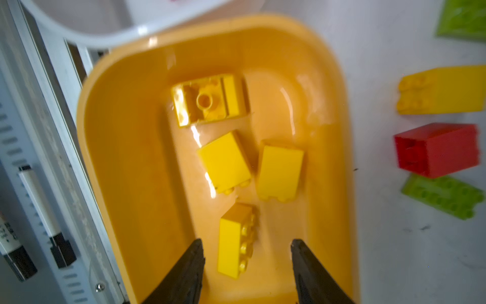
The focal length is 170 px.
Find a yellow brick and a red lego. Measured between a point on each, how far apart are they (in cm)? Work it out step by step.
Yellow brick: at (221, 155), depth ≈ 13.5 cm
Red lego: at (438, 149), depth ≈ 13.4 cm
Gap across the image ≈ 17.0 cm
Depth gap = 13.5 − 13.4 = 0.1 cm
Total distance = √(gap across the image² + depth gap²) = √(17.0² + 0.1²) = 17.0 cm
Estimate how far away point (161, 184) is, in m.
0.164
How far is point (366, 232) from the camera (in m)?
0.182
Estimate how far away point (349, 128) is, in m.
0.099
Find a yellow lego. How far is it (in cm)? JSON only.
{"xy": [441, 90], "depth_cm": 12.8}
